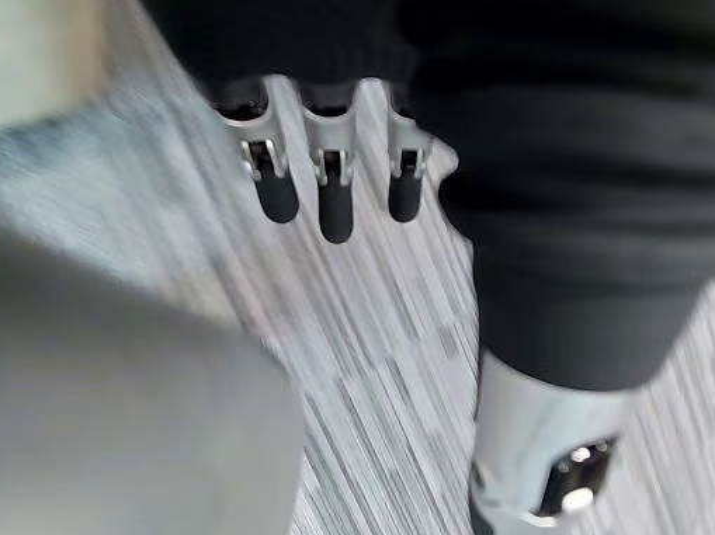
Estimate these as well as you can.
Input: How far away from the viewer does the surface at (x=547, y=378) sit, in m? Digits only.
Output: 0.085
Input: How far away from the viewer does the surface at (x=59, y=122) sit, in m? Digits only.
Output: 0.492
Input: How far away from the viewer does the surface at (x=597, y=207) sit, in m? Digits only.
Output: 0.064
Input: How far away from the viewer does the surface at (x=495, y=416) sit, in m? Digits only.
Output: 0.094
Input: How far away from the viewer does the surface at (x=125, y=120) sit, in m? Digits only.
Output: 0.520
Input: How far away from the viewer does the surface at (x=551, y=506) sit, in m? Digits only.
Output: 0.095
